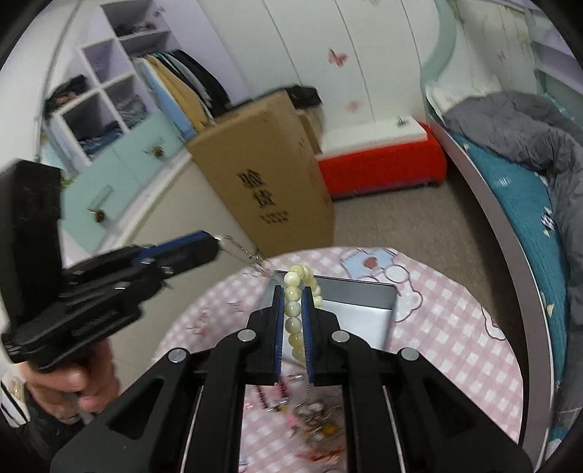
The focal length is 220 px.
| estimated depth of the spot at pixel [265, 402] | 21.8 cm |
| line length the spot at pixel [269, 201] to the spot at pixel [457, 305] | 94.9 cm |
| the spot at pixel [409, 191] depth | 130.0 cm |
